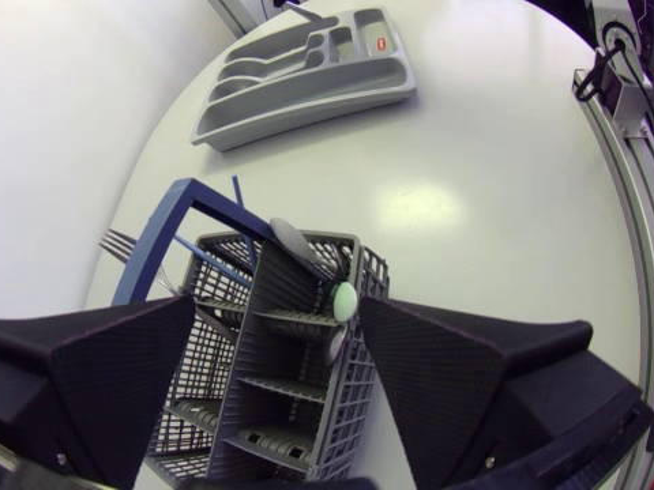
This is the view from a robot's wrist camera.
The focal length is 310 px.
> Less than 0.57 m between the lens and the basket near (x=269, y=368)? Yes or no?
yes
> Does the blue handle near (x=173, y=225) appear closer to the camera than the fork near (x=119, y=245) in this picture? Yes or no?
yes
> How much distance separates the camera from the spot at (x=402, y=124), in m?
about 0.373 m
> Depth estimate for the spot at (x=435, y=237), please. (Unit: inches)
about 12.0 in
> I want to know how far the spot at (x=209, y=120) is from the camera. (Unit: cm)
about 47.9 cm
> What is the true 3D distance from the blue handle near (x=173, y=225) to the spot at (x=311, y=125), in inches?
about 13.5 in
